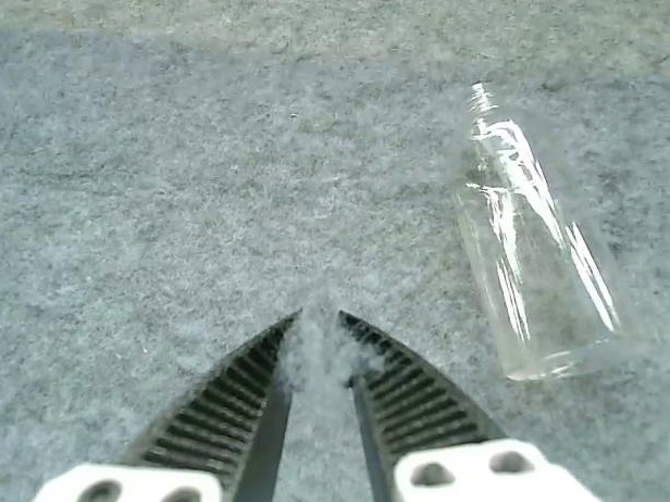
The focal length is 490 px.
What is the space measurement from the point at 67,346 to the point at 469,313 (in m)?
0.148

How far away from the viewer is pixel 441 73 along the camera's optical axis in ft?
0.777

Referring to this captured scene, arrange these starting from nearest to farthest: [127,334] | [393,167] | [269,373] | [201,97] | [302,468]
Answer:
[269,373]
[302,468]
[127,334]
[393,167]
[201,97]

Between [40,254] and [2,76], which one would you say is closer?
[40,254]

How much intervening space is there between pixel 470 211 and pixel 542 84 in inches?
3.20

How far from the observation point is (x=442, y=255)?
0.192 metres

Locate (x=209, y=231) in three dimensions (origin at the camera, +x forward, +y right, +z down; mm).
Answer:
(201, -51, -8)

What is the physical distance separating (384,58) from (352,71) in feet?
0.058

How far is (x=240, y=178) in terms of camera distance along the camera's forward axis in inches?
8.35

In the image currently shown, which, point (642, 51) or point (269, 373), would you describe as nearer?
point (269, 373)

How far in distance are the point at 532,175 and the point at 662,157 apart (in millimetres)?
85

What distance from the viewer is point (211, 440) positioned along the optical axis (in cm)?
8.7

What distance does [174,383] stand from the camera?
0.173m

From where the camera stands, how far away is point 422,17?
0.255 metres

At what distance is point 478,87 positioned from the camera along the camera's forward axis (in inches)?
9.11

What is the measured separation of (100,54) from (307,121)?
0.116m

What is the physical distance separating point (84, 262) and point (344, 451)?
0.409 feet

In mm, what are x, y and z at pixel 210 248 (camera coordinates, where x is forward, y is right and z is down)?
(197, -50, -1)

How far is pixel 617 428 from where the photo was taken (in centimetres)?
16.2

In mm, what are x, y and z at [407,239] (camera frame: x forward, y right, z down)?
(196, 29, -5)

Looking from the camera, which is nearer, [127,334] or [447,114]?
[127,334]

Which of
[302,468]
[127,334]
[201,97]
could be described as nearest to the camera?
[302,468]

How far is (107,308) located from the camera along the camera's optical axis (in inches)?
7.36
